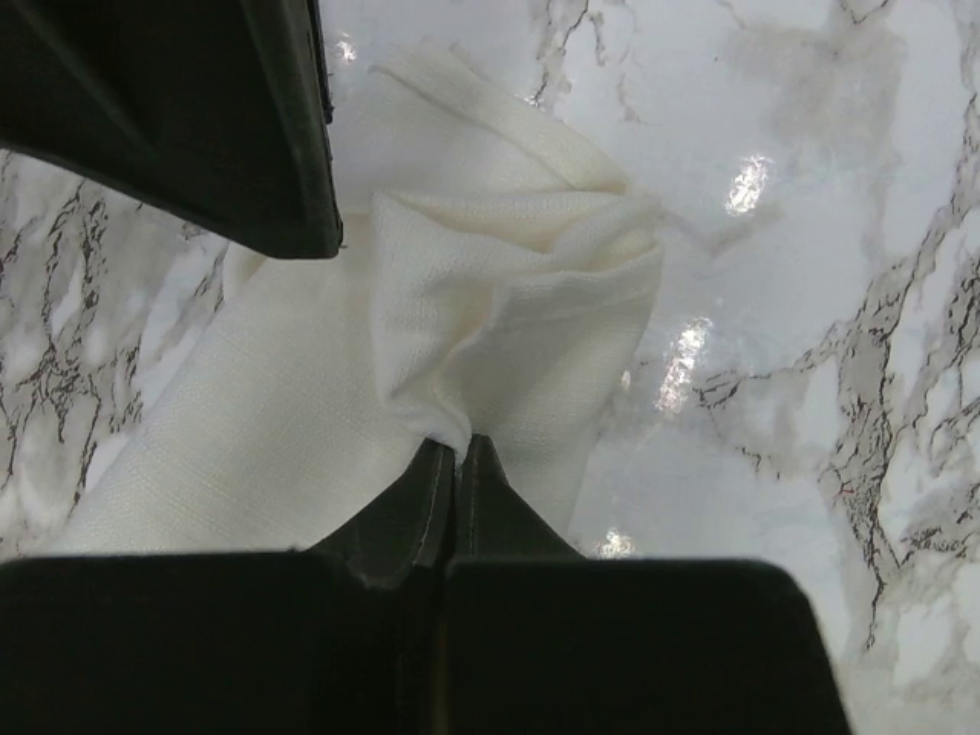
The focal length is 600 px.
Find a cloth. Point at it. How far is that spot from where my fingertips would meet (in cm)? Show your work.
Where the fingertips would meet: at (468, 450), depth: about 14.9 cm
Cloth: at (484, 302), depth: about 12.7 cm
Ahead = object depth - fingertip depth = 12.7 - 14.9 = -2.2 cm
Right of the fingertips: about 0.4 cm
Down from the fingertips: about -3.4 cm
Straight-line distance = sqrt(ahead^2 + right^2 + down^2) = sqrt((-2.2)^2 + 0.4^2 + (-3.4)^2) = 4.1 cm
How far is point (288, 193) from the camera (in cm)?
9.3
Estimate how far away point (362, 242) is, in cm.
15.0
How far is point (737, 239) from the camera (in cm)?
16.7
